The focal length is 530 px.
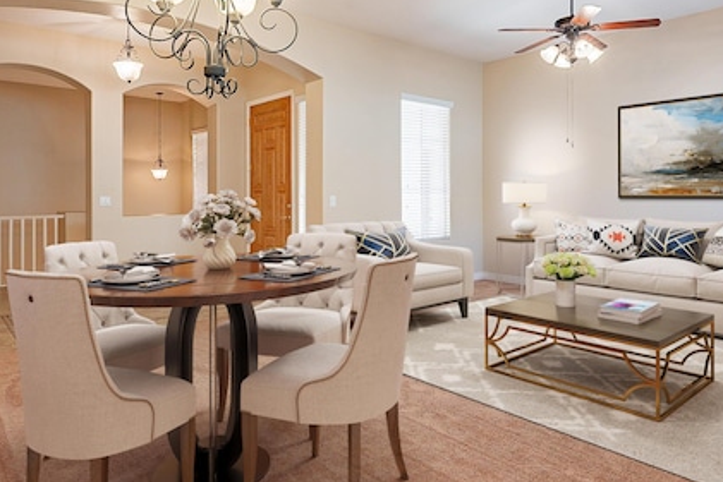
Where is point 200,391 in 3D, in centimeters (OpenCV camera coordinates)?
(-93, 87, 335)

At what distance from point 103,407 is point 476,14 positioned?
15.1ft

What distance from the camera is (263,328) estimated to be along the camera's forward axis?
2759 millimetres

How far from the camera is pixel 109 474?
8.01 feet

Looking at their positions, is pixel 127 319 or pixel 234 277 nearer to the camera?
pixel 234 277

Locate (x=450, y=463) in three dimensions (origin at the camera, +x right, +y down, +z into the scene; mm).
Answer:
(399, 960, 2362)

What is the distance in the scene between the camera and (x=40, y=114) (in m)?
8.39

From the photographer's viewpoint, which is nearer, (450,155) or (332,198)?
(332,198)

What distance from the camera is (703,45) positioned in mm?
4698

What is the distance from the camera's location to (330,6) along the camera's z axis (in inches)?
191

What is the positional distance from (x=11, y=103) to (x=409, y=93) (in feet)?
19.7

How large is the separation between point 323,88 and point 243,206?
3.04 meters

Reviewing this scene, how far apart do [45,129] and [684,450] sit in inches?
357

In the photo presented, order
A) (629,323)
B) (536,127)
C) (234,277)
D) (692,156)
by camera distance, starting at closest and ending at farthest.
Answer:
(234,277)
(629,323)
(692,156)
(536,127)

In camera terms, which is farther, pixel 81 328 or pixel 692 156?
pixel 692 156

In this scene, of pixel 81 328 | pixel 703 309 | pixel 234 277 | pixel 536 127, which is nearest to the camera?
pixel 81 328

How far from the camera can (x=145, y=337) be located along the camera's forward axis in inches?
102

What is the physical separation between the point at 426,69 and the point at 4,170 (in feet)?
20.9

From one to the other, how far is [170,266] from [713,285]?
3.89 meters

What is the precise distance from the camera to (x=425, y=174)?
21.4ft

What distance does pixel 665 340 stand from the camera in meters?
2.60

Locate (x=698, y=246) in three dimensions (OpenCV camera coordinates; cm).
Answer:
(308, 5, 454)

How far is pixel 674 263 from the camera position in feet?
14.4
